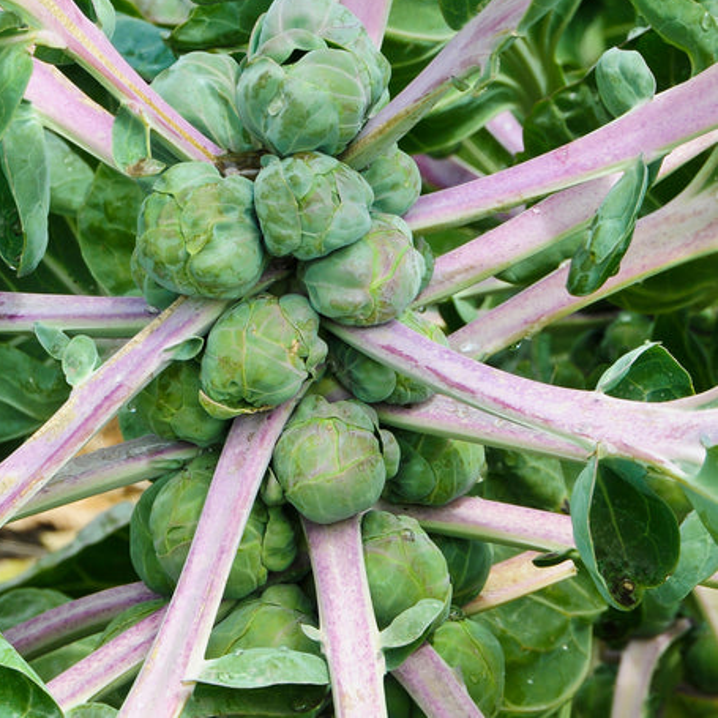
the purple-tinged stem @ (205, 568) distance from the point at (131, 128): 11 centimeters.
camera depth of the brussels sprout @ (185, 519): 45 centimeters.
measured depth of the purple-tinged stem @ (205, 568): 43 centimeters.
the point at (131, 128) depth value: 45 centimeters.
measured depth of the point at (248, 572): 45 centimeters.
